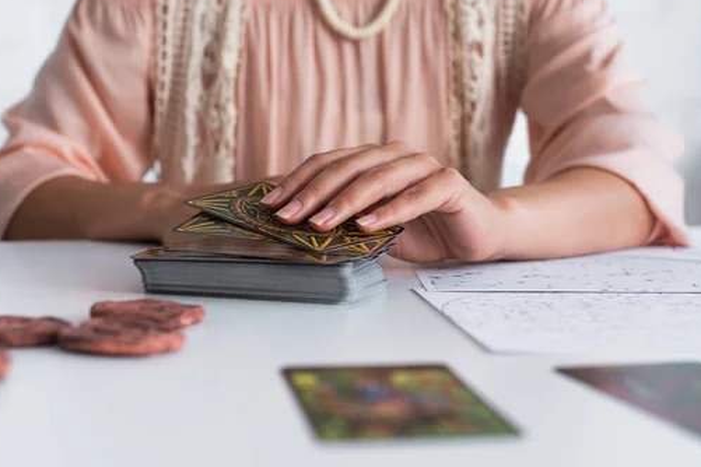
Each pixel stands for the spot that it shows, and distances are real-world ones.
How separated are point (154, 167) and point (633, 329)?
1007 millimetres

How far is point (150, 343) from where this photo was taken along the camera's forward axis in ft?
1.74

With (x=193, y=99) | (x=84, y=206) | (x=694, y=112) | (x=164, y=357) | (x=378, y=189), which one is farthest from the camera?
(x=694, y=112)

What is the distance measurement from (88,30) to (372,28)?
39cm

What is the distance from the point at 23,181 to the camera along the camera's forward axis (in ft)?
4.01

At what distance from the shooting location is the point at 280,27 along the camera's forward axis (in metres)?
1.39

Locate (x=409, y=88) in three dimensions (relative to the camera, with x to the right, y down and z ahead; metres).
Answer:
(0.08, -0.20, 1.37)

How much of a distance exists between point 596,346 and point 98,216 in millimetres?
713

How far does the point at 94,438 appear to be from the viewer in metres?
0.40

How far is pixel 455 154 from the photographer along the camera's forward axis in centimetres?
139

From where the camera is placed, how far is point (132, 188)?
112cm

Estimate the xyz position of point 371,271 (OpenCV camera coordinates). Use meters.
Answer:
(0.02, 0.03, 0.74)

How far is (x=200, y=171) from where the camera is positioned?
4.57 ft

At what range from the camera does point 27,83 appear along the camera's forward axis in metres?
2.61

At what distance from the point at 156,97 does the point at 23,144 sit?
0.65 ft

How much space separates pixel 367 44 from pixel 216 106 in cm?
23

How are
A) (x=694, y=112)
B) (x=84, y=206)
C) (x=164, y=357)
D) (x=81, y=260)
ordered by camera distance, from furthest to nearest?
1. (x=694, y=112)
2. (x=84, y=206)
3. (x=81, y=260)
4. (x=164, y=357)

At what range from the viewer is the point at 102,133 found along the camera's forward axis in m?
1.38

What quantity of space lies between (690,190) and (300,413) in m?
2.76

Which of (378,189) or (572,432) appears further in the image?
(378,189)

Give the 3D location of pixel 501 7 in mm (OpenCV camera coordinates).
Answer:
(211, -315, 1357)

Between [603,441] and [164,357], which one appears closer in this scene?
[603,441]

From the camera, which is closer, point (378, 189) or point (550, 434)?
point (550, 434)
